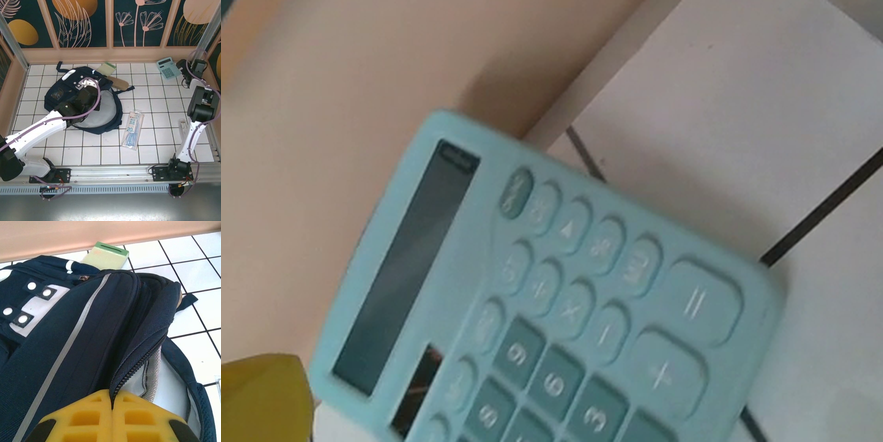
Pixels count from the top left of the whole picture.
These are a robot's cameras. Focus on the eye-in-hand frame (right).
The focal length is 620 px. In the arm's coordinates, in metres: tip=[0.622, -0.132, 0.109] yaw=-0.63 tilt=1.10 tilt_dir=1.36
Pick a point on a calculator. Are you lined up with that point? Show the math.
Calculator: pixel (553, 353)
Where the gripper would land if lowered vertically: (836, 418)
Gap right in the image ≈ -0.075 m
Gap up in the image ≈ 0.023 m
Image right, in the arm's axes = (cos(yaw), sin(yaw)) = (cos(-0.63), sin(-0.63)) = (0.808, -0.589)
Image up, in the arm's axes = (-sin(yaw), cos(yaw)) = (0.589, 0.808)
Move = gap right * image right + gap up * image up = -0.075 * (0.808, -0.589) + 0.023 * (0.589, 0.808) = (-0.047, 0.063) m
Goal = tip + move = (0.622, -0.132) + (-0.047, 0.063) = (0.575, -0.069) m
Distance to move = sqrt((-0.047)^2 + 0.063^2) = 0.079 m
Lined up (within 0.02 m)? 0.079 >= 0.02, so no
